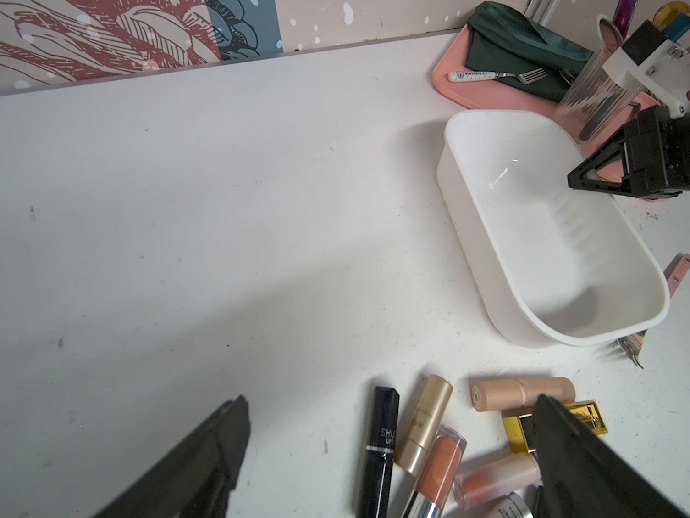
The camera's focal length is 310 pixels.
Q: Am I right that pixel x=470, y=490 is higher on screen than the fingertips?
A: No.
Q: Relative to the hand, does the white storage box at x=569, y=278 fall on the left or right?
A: Should be right.
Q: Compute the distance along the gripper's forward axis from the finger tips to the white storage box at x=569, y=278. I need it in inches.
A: 8.7 in forward.
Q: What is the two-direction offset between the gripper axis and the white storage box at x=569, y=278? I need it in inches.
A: The gripper should go 7.7 in right and 4.1 in down.
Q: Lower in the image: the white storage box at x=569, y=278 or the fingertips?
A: In the image, the fingertips appear lower than the white storage box at x=569, y=278.
